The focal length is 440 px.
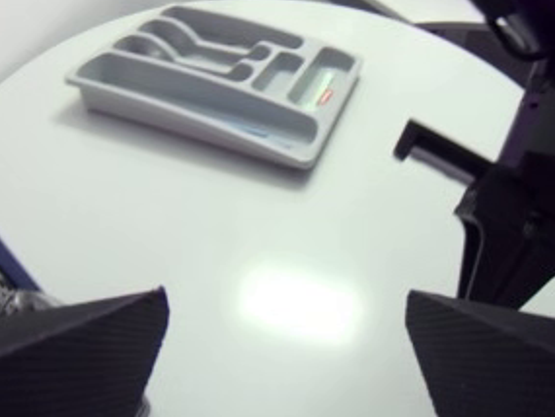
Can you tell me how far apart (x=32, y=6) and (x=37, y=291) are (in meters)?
0.652

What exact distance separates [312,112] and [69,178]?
31.0 cm

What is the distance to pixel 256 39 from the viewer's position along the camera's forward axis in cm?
69.3

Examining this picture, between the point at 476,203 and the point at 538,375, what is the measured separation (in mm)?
155

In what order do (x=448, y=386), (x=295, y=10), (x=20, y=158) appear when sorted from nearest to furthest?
(x=448, y=386) < (x=20, y=158) < (x=295, y=10)

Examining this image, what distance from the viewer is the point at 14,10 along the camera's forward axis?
24.12 inches

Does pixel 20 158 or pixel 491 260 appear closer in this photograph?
pixel 491 260

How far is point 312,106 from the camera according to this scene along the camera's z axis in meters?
0.600

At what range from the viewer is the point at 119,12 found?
0.906 metres

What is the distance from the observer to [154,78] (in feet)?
1.912

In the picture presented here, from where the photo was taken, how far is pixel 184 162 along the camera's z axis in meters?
0.516

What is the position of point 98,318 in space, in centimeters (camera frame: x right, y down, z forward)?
(-3.2, 2.0, 7.3)

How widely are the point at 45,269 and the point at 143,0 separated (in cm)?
82.3

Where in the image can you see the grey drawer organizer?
(219, 71)

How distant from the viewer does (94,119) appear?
0.565 metres

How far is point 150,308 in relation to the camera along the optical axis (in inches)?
3.79

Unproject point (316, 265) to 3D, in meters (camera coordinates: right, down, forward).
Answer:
(0.038, 0.056, 0.429)

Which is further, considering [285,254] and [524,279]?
[285,254]
